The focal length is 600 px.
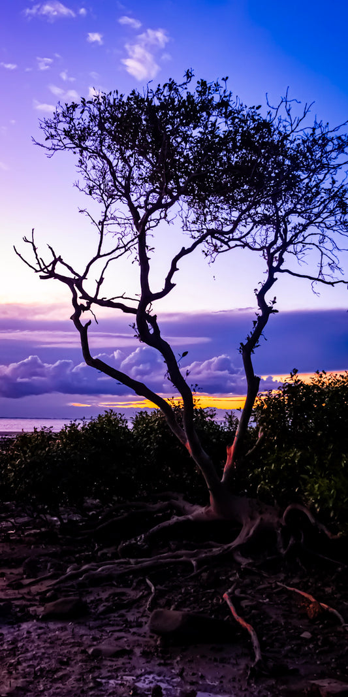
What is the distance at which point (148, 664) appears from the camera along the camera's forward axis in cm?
955

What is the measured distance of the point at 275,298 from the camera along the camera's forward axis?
15.8m

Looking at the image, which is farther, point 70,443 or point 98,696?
point 70,443

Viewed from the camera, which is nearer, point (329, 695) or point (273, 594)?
point (329, 695)

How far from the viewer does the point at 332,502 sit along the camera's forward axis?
463 inches

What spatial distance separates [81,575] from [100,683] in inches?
214

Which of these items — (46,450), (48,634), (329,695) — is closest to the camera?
(329,695)

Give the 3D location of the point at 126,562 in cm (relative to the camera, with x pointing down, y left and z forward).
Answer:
(523, 116, 1455)

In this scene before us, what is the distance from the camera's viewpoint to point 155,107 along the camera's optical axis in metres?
15.7

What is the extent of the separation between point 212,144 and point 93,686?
12796 millimetres

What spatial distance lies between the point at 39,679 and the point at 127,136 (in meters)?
13.0

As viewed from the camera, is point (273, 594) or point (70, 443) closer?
point (273, 594)

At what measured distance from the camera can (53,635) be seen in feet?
35.8

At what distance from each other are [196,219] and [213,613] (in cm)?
1098

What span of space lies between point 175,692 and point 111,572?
5594 millimetres

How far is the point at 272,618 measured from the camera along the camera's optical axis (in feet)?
37.1

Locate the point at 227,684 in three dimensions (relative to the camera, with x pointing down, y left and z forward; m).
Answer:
(4.97, -0.79, 8.83)

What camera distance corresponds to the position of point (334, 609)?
1152cm

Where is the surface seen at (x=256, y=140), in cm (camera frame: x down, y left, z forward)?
(-569, -226, 1628)

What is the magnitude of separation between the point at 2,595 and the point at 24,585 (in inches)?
29.6

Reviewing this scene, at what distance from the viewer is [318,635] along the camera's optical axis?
10602 mm

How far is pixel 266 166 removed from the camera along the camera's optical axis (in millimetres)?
16422

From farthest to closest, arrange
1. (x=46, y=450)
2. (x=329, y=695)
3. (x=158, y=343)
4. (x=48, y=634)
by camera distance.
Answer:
(x=46, y=450), (x=158, y=343), (x=48, y=634), (x=329, y=695)
